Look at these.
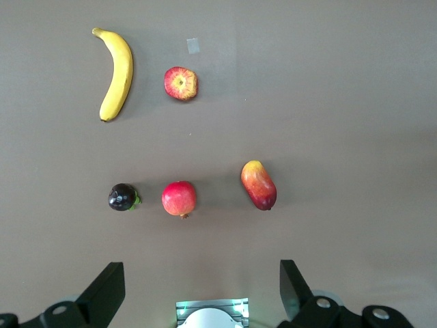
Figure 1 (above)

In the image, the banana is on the left.
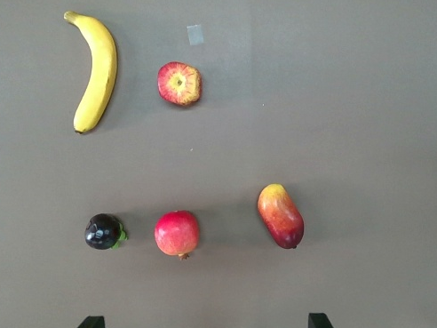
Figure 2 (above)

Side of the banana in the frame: left.
